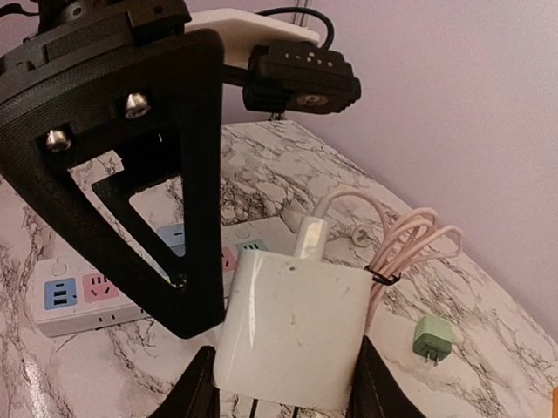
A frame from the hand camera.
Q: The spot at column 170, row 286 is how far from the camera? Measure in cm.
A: About 7.6 centimeters from the camera.
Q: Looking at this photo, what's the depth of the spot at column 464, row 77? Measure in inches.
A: 16.3 inches from the camera.
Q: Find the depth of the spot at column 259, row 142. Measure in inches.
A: Its depth is about 24.8 inches.
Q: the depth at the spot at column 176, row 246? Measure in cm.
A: That's 25.9 centimeters.
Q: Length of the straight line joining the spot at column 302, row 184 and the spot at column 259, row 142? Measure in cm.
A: About 16.4 centimeters apart.
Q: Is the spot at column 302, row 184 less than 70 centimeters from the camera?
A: yes
